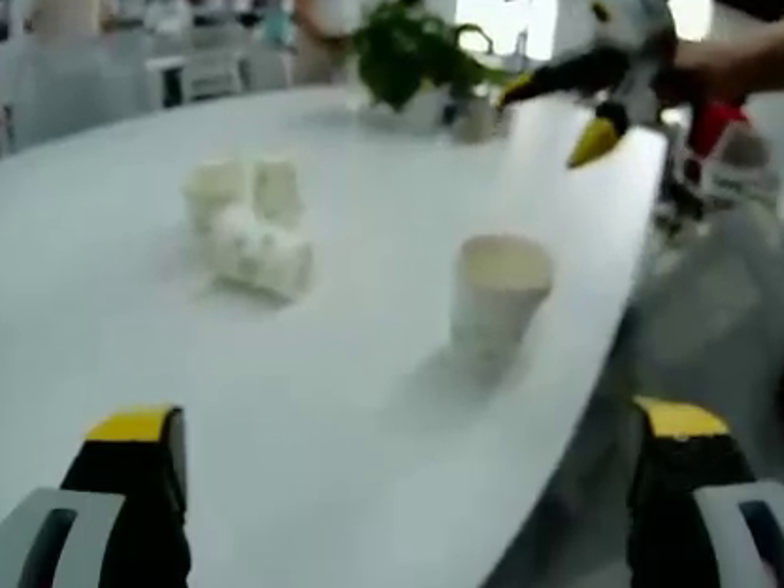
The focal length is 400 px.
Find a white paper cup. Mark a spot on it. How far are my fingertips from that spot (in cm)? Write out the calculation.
Where the fingertips would meet: at (386, 393), depth ≈ 12.4 cm
White paper cup: at (502, 270), depth ≈ 27.8 cm
Ahead = object depth − fingertip depth = 27.8 − 12.4 = 15.4 cm
Right of the fingertips ≈ 7.9 cm
Down from the fingertips ≈ -2.8 cm
Distance = √(ahead² + right² + down²) = √(15.4² + 7.9² + (-2.8)²) = 17.5 cm
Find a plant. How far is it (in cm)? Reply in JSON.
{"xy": [406, 48], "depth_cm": 75.3}
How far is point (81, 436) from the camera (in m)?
0.192
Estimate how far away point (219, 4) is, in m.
4.194
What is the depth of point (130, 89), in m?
0.922
